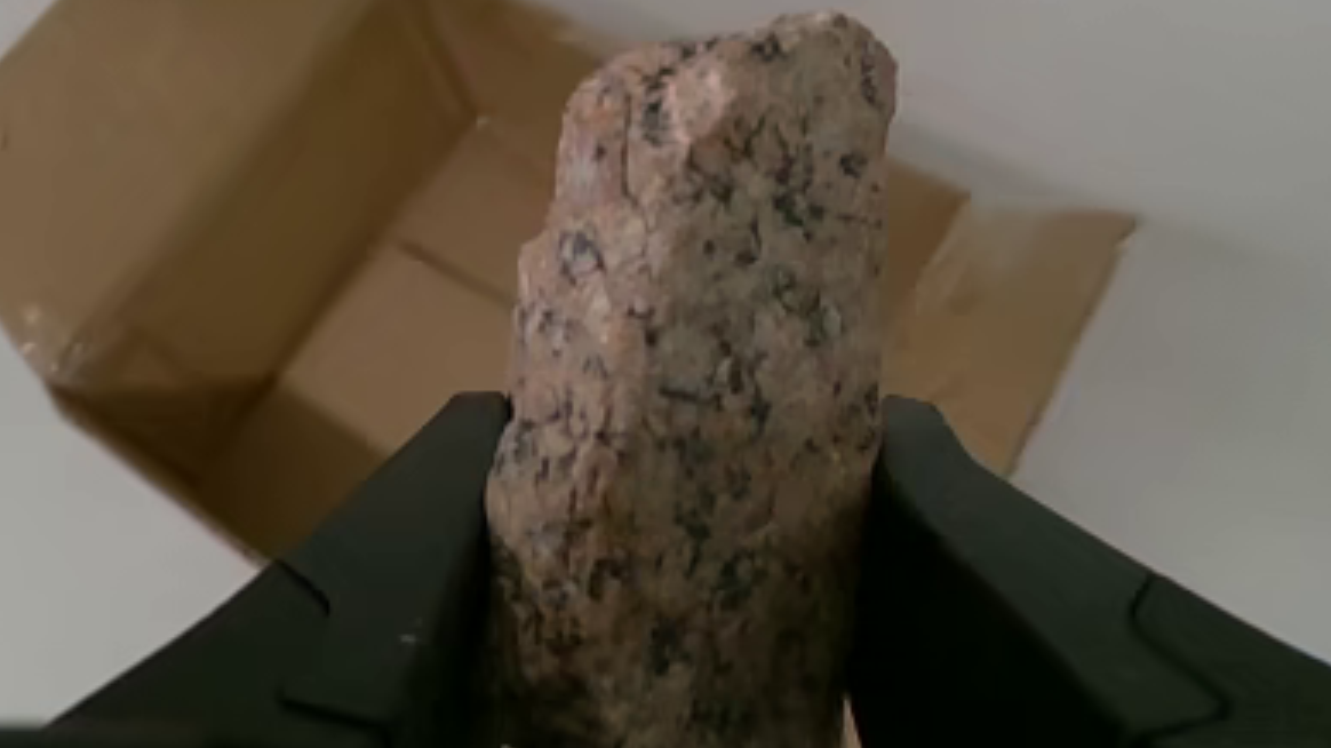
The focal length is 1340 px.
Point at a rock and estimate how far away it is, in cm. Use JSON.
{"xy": [694, 386], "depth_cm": 7.9}
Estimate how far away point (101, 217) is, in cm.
44.2
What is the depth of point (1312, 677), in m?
0.063
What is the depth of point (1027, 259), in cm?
34.0
